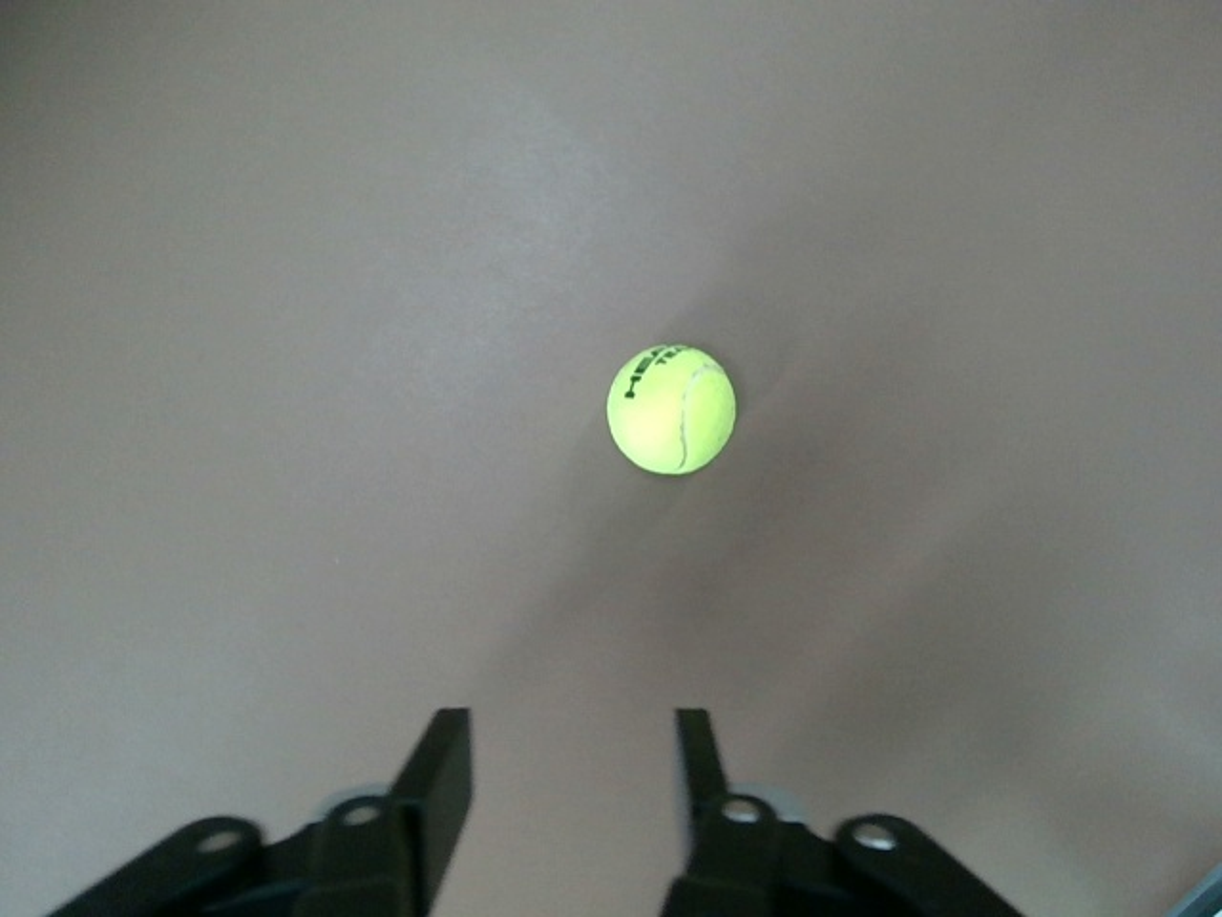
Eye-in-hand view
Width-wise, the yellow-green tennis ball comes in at 6.2 centimeters.
